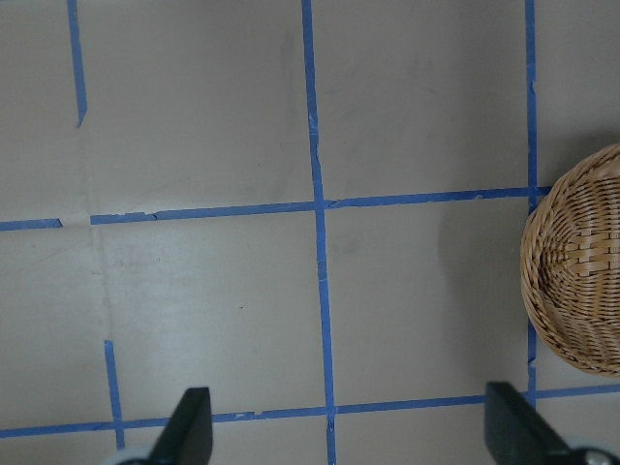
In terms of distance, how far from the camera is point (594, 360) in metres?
0.458

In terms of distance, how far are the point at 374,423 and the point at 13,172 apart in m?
0.491

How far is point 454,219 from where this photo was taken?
0.500 m

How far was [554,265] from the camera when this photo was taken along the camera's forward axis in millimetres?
494

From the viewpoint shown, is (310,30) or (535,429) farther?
(310,30)

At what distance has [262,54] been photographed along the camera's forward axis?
47.3 cm

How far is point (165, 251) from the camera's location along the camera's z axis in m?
0.494

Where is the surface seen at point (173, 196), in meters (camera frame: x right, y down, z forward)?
(-0.154, -0.036, 0.487)

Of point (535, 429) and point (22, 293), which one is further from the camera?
point (22, 293)

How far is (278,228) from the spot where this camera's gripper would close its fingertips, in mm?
345

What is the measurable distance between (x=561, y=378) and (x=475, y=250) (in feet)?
0.617

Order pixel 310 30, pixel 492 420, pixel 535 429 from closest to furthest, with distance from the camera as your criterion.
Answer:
pixel 535 429 < pixel 492 420 < pixel 310 30

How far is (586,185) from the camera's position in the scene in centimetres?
48.1

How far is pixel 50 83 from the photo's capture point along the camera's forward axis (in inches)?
18.48

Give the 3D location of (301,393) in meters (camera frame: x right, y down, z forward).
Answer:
(-0.016, 0.190, 0.518)

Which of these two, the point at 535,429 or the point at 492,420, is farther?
the point at 492,420

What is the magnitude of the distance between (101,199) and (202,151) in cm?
12.2

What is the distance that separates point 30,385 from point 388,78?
52.8 cm

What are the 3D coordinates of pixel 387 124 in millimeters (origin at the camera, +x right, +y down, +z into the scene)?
(77, -114, 485)

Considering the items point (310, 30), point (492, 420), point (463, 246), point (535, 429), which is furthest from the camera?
point (463, 246)

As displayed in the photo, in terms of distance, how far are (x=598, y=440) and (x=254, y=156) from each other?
1.734ft

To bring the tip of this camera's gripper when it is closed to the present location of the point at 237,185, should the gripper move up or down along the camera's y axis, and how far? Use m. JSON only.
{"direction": "up", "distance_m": 0.108}

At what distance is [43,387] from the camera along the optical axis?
50.8cm

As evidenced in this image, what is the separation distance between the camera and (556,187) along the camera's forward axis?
0.428 metres

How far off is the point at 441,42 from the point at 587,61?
6.40 inches

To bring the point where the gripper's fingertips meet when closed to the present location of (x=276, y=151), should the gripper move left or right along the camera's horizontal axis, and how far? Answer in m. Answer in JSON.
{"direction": "left", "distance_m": 0.053}

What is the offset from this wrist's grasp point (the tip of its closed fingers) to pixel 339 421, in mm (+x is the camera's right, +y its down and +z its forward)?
(17, 165, 364)
